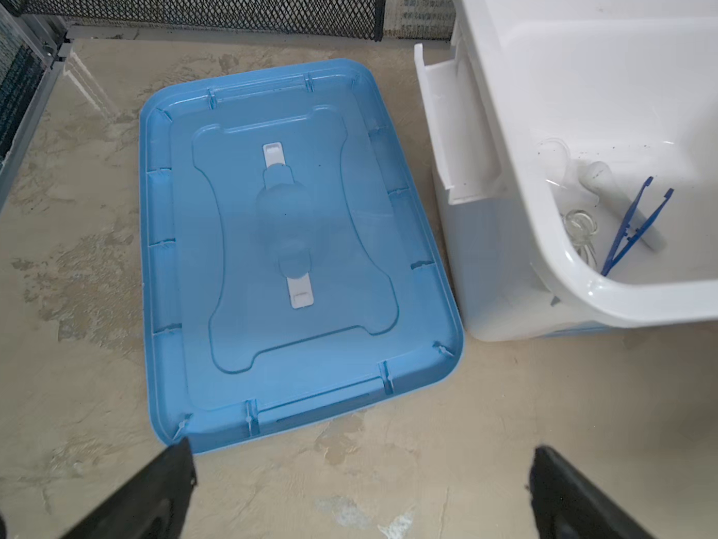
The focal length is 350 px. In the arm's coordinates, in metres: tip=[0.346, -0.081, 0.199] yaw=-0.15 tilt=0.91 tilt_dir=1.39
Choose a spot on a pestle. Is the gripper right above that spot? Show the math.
Pestle: at (619, 200)
Spot straight below the gripper: (346, 454)
Offset right in the image ≈ 0.273 m
Offset up in the image ≈ 0.212 m
Image right, in the arm's axes = (cos(yaw), sin(yaw)) = (cos(-0.15), sin(-0.15)) = (0.989, -0.149)
Image up, in the arm's axes = (-sin(yaw), cos(yaw)) = (0.149, 0.989)
Move = offset right * image right + offset up * image up = 0.273 * (0.989, -0.149) + 0.212 * (0.149, 0.989) = (0.302, 0.169) m
Goal = tip + move = (0.346, -0.081) + (0.302, 0.169) = (0.648, 0.088) m
Length of the move = sqrt(0.302^2 + 0.169^2) = 0.346 m
Lined up (within 0.02 m)? 0.346 >= 0.02, so no
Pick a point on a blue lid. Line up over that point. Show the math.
Blue lid: at (292, 237)
Spot straight below the gripper: (346, 454)
Offset right in the image ≈ -0.051 m
Offset up in the image ≈ 0.165 m
Image right, in the arm's axes = (cos(yaw), sin(yaw)) = (cos(-0.15), sin(-0.15)) = (0.989, -0.149)
Image up, in the arm's axes = (-sin(yaw), cos(yaw)) = (0.149, 0.989)
Move = offset right * image right + offset up * image up = -0.051 * (0.989, -0.149) + 0.165 * (0.149, 0.989) = (-0.026, 0.171) m
Goal = tip + move = (0.346, -0.081) + (-0.026, 0.171) = (0.320, 0.090) m
Length of the move = sqrt((-0.026)^2 + 0.171^2) = 0.173 m
Already lined up (within 0.02 m)? 0.173 >= 0.02, so no
